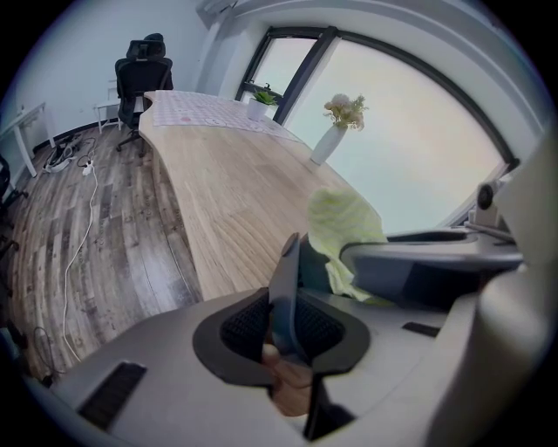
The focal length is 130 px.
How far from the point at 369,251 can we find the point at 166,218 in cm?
21.0

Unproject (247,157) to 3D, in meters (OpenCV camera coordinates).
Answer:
(-0.078, -0.166, 0.306)

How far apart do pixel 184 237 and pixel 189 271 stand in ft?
0.14

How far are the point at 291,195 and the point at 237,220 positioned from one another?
0.15m

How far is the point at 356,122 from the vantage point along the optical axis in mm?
384

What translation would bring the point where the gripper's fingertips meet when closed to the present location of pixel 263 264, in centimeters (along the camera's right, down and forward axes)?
(-2.7, -0.1, 5.4)

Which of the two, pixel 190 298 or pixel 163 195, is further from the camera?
pixel 163 195

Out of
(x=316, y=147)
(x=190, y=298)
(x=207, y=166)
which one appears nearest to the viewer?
(x=190, y=298)

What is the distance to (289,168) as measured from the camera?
37.7cm

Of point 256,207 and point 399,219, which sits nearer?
point 256,207

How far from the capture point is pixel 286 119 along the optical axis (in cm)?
114.7

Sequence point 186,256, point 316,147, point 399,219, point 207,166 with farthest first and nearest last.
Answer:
1. point 399,219
2. point 316,147
3. point 207,166
4. point 186,256

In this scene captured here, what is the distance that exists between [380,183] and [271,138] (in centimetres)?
82.6

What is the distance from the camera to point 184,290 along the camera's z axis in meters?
0.11

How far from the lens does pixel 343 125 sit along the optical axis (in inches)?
16.32

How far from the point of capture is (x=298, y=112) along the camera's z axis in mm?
1065

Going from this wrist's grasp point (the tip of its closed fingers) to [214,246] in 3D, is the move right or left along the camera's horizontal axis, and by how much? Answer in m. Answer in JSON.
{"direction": "left", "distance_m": 0.085}

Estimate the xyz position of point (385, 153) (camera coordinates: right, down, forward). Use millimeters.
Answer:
(748, -492, 704)

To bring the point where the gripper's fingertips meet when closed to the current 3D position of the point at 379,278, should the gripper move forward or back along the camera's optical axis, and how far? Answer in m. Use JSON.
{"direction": "back", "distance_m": 0.052}

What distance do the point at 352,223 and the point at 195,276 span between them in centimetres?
15.3

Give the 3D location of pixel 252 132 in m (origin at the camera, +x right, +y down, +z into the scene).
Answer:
(-0.099, -0.353, 0.445)

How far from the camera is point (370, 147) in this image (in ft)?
2.51

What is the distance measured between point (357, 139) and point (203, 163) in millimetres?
1068

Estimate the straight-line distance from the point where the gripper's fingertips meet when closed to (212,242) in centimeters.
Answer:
10.2

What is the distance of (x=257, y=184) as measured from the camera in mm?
257

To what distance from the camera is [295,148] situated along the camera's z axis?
541mm

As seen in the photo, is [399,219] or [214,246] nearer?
[214,246]
